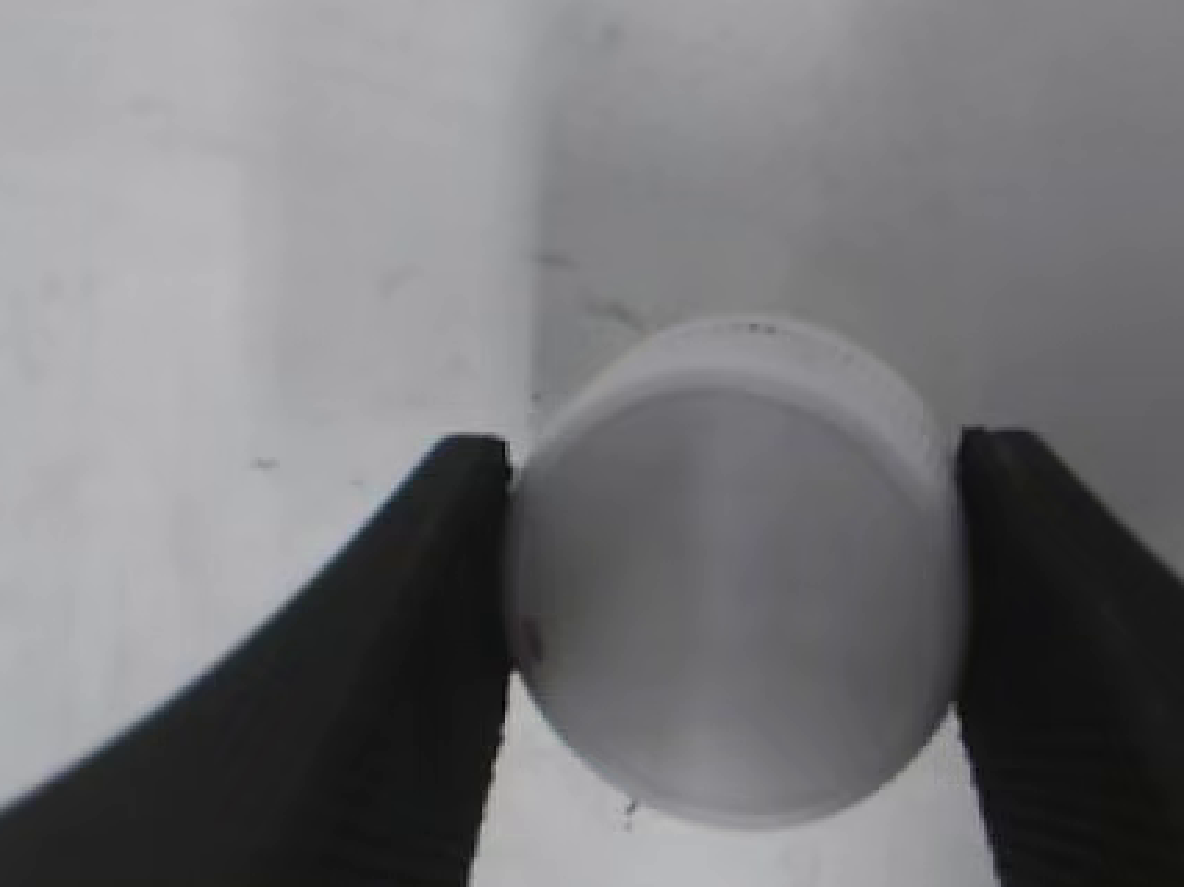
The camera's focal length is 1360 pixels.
<question>Determine whether the white round cap is narrower than 2 cm.</question>
<answer>No</answer>
<question>From the camera, how far is the white round cap, in centimeters? Answer in a sentence.</question>
<answer>I'd estimate 10.7 cm.</answer>
